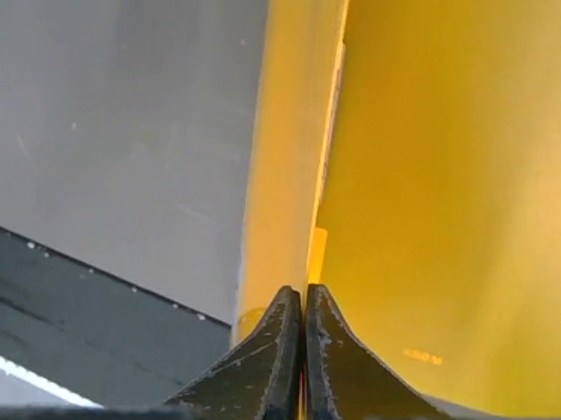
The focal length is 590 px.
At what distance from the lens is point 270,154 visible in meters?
0.37

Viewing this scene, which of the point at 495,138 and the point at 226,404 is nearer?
the point at 226,404

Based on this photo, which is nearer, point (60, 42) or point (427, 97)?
point (427, 97)

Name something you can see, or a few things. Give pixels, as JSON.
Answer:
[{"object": "thin lifted cover", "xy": [289, 78]}]

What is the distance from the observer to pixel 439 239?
339mm

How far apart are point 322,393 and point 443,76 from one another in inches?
10.41

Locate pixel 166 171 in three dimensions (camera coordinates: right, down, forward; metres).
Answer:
(-0.076, -0.026, 0.403)

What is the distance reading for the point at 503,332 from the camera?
0.34 metres

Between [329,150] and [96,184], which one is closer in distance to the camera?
[329,150]

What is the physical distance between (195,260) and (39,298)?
0.481 ft

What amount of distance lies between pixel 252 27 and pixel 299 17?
0.101 feet

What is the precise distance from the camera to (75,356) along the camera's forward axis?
477mm

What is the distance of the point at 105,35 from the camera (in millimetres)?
389

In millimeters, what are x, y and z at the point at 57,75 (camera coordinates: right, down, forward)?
(-152, -92, 411)

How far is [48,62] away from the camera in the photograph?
411 mm

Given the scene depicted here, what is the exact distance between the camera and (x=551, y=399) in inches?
13.63

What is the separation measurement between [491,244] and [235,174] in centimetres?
16.6

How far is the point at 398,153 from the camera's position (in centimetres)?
33.2
